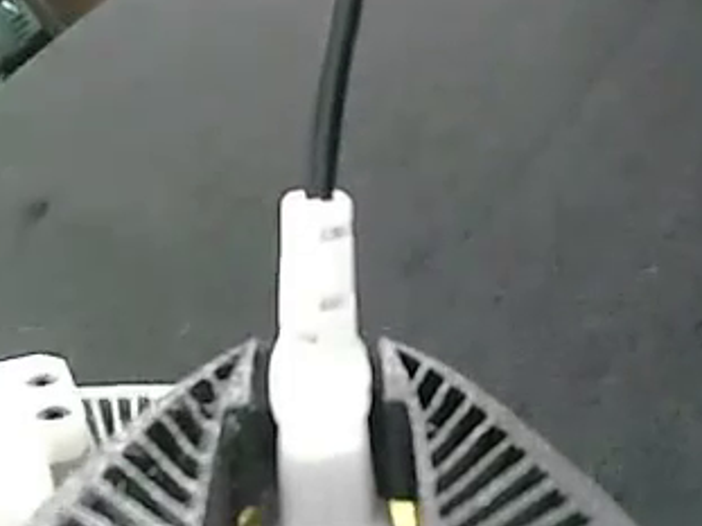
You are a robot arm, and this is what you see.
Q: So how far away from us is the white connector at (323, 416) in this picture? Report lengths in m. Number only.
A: 0.123
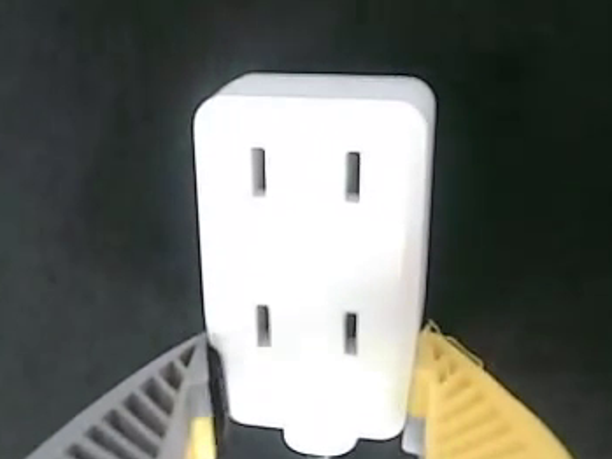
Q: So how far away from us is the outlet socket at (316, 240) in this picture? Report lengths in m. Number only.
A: 0.103
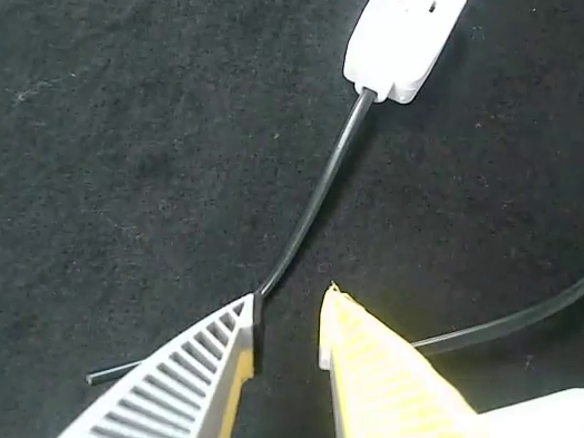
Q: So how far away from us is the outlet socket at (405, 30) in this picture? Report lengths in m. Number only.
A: 0.176
